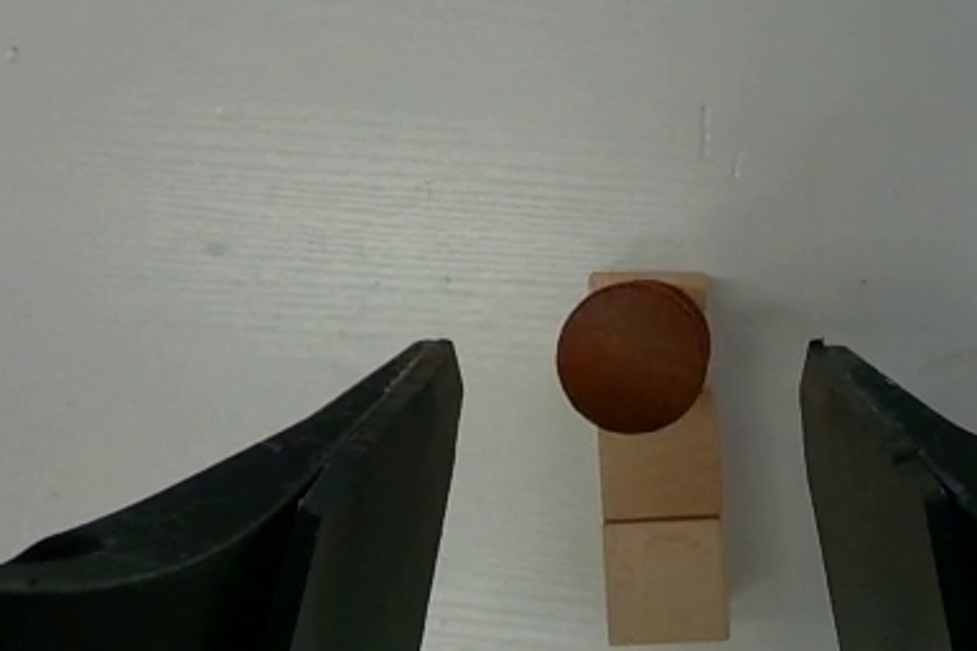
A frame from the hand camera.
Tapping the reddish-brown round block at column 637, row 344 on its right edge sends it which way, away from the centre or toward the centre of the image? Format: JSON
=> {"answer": "toward the centre"}
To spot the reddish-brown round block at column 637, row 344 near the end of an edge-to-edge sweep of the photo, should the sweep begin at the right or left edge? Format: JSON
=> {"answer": "left"}
